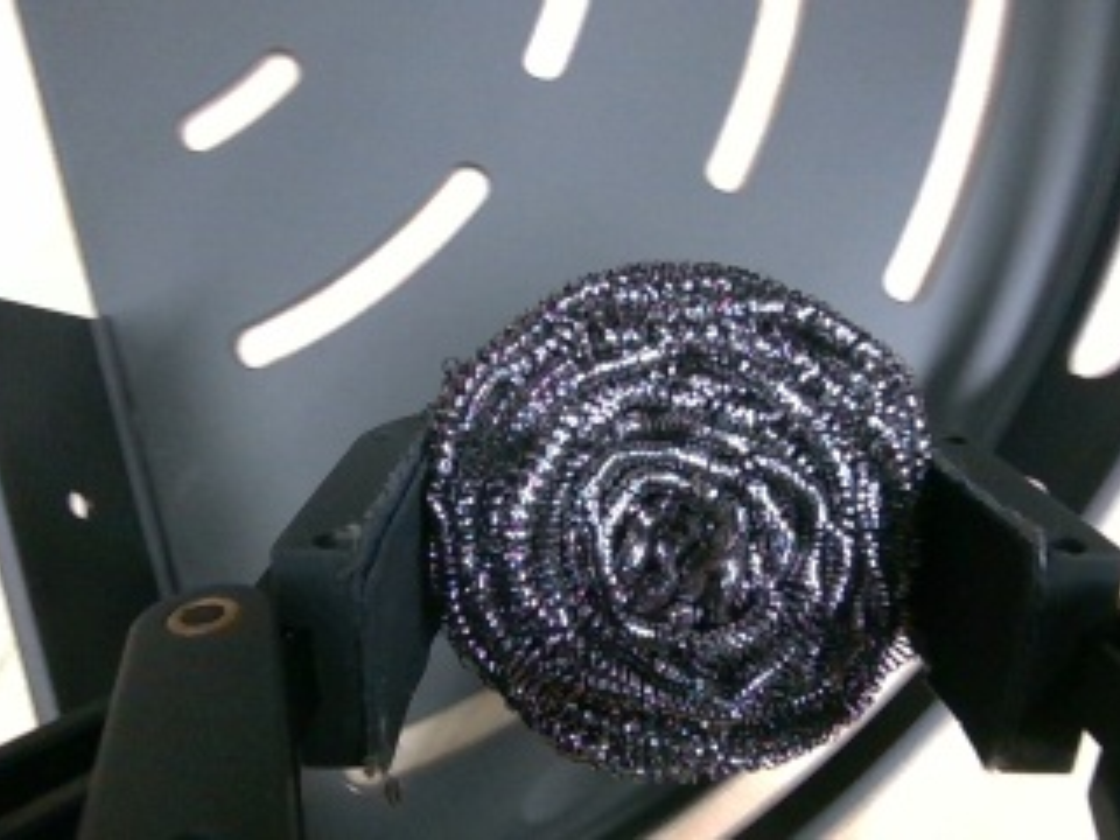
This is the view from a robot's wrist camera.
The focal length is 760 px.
What sign is the dark grey fan-shaped slotted tray at (222, 229)'s horizontal offset from centre if rightward counts as positive, positive or negative? negative
Would the part of the dark grey fan-shaped slotted tray at (222, 229) be in the half of this photo touching the neighbouring image if the neighbour went on the right? no
